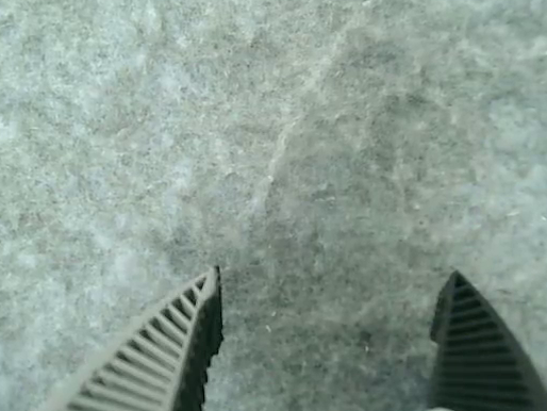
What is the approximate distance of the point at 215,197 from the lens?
18.1 centimetres

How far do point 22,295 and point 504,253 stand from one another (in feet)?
0.565

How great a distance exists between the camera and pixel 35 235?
0.188 m

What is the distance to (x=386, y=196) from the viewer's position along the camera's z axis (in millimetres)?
166

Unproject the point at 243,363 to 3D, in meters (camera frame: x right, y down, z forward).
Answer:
(-0.010, 0.053, 0.160)

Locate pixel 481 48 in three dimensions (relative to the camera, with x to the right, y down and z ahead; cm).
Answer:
(7.4, -5.6, 17.5)

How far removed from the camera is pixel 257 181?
0.587ft

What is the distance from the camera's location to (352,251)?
6.41 inches

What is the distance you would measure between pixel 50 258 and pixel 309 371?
0.108 meters

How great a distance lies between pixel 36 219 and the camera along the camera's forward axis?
0.190 m

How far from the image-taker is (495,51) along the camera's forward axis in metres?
0.174

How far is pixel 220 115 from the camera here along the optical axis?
18.9 centimetres

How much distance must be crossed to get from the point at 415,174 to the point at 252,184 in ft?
0.191

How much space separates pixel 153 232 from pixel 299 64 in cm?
8.6

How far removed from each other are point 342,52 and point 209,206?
0.078m

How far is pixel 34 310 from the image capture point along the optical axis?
7.16 inches

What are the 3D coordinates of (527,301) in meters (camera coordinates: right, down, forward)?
(0.075, 0.029, 0.142)

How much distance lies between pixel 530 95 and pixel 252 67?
0.101m
